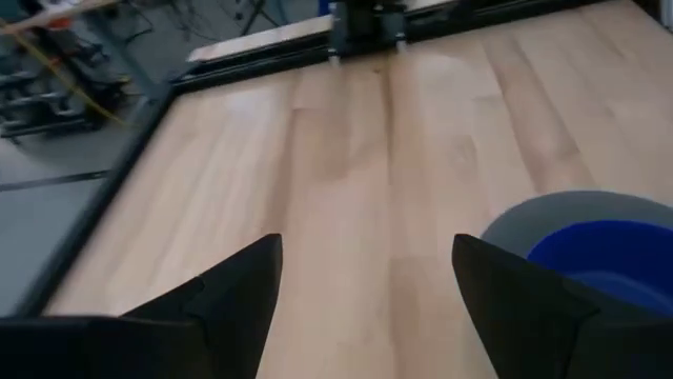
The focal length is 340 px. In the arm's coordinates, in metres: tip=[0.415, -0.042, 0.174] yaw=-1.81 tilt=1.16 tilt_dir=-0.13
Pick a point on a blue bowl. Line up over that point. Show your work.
Blue bowl: pixel (613, 254)
Going straight down, the gripper lands: below the image
Gap right in the image ≈ 0.137 m
Gap up in the image ≈ 0.061 m
Image right, in the arm's axes = (cos(yaw), sin(yaw)) = (cos(-1.81), sin(-1.81)) = (-0.237, -0.972)
Image up, in the arm's axes = (-sin(yaw), cos(yaw)) = (0.972, -0.237)
Move = gap right × image right + gap up × image up = 0.137 × (-0.237, -0.972) + 0.061 × (0.972, -0.237) = (0.027, -0.148) m
Target = tip + move = (0.415, -0.042) + (0.027, -0.148) = (0.442, -0.190) m
Distance to move = √(0.027² + (-0.148)²) = 0.150 m
Already lined up (within 0.02 m)? 0.150 ≥ 0.02, so no
